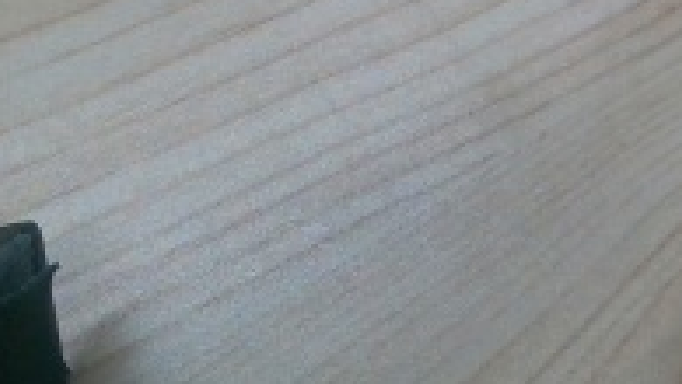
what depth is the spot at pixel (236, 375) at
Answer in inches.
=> About 4.2 inches
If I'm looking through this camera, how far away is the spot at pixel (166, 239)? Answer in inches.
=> About 4.6 inches
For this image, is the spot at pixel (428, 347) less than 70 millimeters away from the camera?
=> Nope
